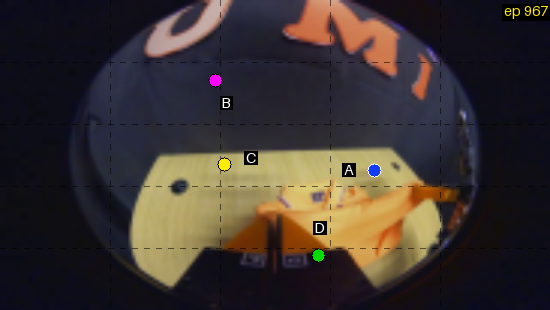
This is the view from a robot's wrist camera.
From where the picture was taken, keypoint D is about 6.0 cm away.
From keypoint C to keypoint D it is 42.9 cm.
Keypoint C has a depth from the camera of 43.9 cm.
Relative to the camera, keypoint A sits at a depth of 45.5 cm.
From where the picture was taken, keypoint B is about 26.9 cm away.
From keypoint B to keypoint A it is 64.7 cm.
